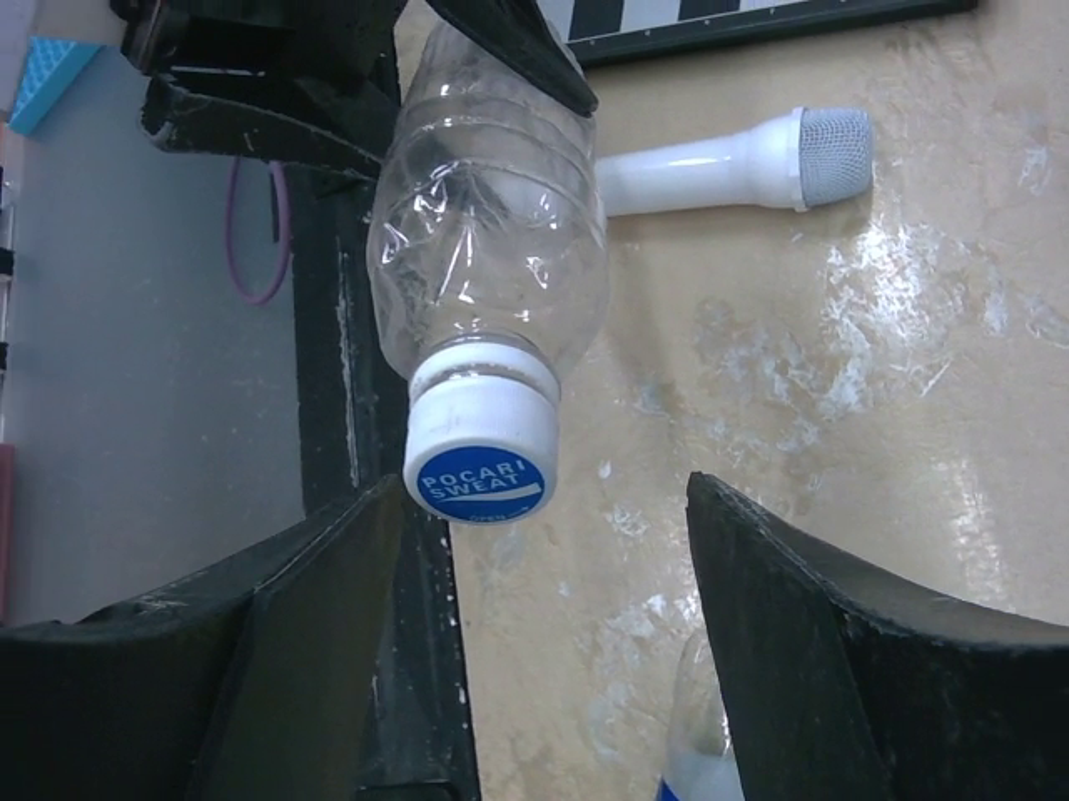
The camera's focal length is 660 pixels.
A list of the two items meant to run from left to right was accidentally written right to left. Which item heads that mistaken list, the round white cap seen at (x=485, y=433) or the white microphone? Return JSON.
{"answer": "the white microphone"}
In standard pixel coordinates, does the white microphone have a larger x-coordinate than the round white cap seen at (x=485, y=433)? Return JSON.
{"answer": "yes"}
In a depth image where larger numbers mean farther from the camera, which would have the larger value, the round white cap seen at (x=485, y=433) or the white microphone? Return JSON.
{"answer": "the white microphone"}
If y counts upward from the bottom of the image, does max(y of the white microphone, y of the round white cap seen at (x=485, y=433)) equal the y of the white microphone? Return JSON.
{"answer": "yes"}
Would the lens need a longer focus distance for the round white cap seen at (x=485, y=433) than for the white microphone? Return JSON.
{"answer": "no"}
